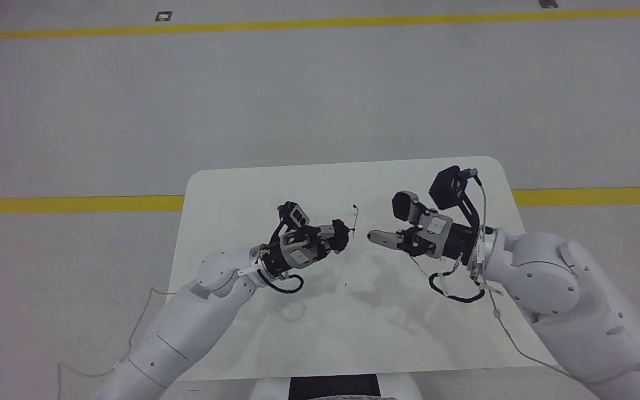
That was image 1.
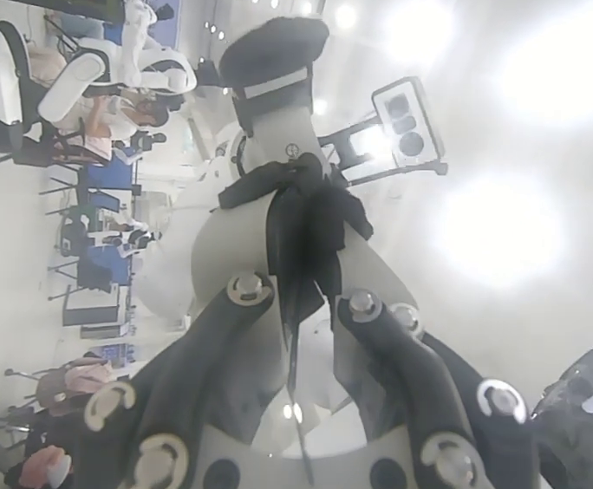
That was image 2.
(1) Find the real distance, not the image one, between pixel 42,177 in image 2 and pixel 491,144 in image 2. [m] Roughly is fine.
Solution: Somewhere around 4.8 meters.
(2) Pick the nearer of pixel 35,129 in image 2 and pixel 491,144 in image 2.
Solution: pixel 35,129 in image 2
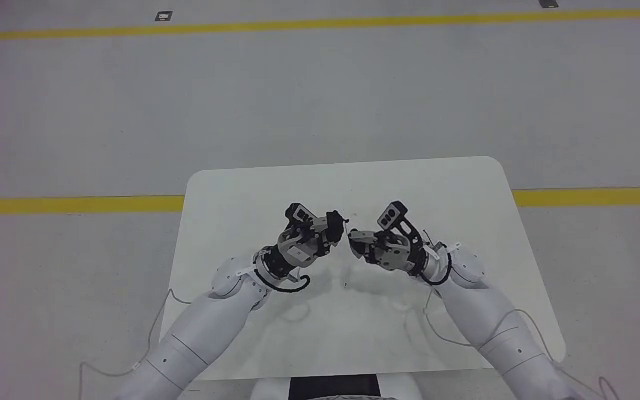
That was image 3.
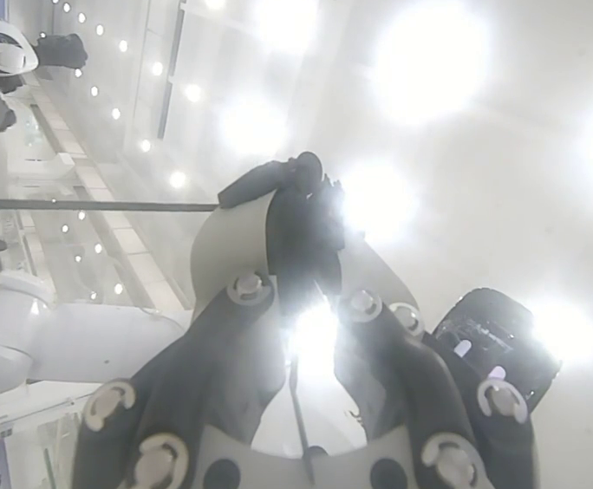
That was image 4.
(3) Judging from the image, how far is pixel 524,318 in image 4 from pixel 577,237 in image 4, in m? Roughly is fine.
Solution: It's about 3.9 meters.
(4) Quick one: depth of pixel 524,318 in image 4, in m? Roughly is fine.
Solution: Close to 0.5 meters.
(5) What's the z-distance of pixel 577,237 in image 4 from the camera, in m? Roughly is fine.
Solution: Estimated at 3.6 meters.
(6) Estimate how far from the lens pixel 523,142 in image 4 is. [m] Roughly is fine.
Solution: Approximately 3.6 meters.
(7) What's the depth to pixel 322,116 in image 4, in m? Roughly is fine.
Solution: Looks like 4.8 meters.
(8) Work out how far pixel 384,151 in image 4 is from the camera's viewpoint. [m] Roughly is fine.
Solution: About 4.4 meters.
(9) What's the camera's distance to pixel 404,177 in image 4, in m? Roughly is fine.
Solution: Roughly 4.4 meters from the viewpoint.
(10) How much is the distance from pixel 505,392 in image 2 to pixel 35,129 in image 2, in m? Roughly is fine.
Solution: Roughly 3.2 meters.
